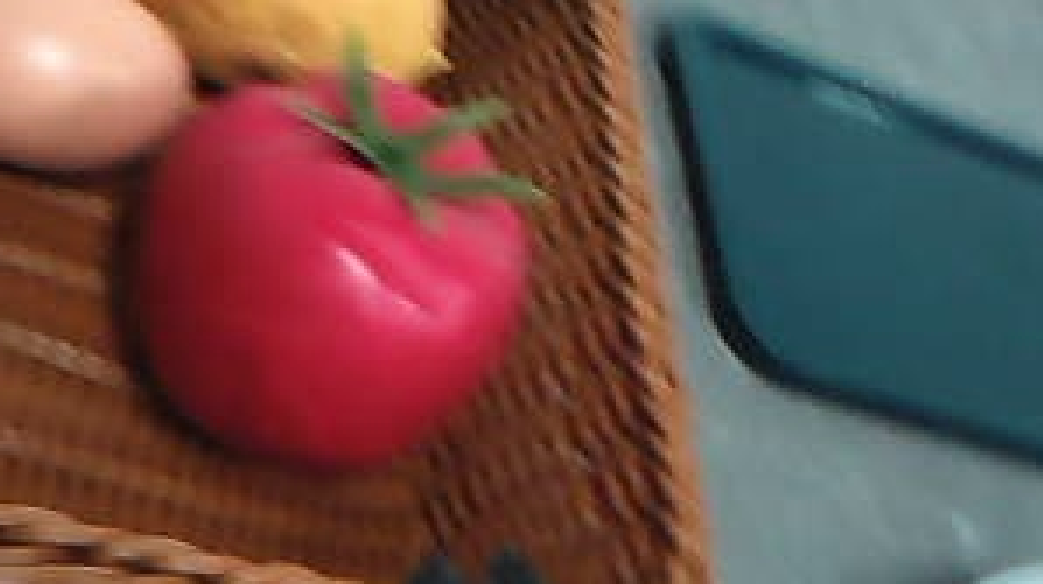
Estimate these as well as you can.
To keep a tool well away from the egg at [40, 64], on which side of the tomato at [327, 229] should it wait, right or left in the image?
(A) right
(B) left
A
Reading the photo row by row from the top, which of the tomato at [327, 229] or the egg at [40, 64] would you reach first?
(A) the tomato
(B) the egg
B
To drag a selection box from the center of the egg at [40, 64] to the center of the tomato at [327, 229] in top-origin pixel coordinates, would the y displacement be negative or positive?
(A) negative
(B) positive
B
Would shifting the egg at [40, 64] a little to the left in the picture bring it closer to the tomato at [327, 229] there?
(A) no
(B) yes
A
